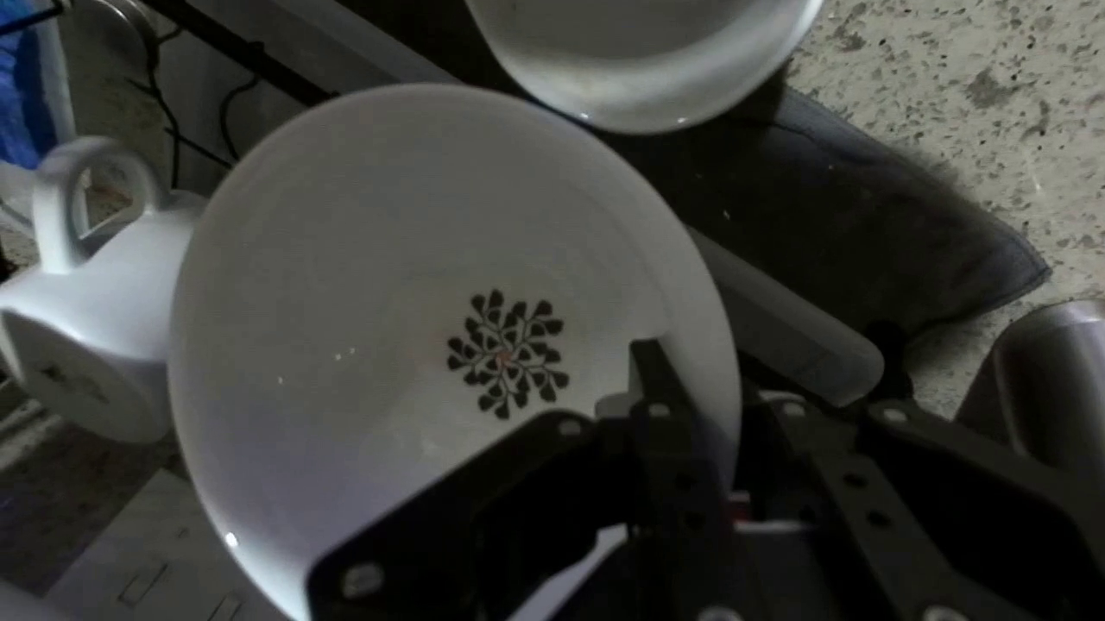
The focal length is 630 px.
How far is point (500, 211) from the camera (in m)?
0.168
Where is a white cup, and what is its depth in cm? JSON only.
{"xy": [104, 319], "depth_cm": 27.8}
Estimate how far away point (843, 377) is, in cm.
31.0
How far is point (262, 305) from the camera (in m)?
0.177
